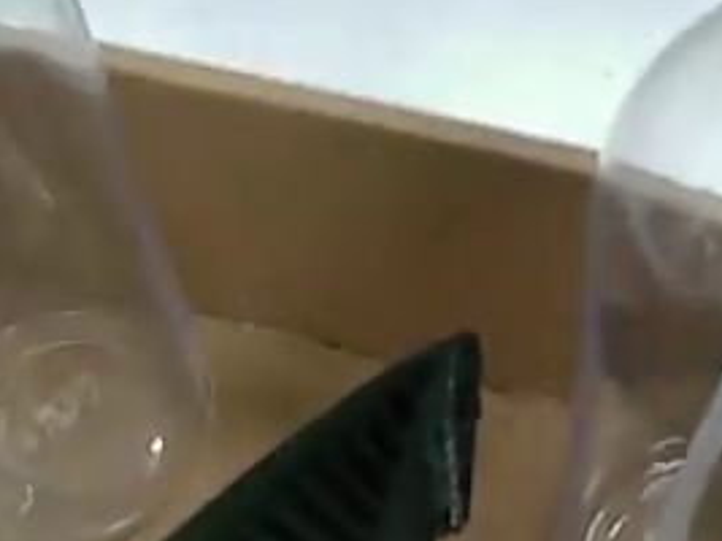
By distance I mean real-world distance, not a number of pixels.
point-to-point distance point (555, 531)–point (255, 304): 6 cm
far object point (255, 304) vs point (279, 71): point (279, 71)
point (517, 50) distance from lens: 25 cm
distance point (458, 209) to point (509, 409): 4 cm
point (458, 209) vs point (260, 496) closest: point (260, 496)
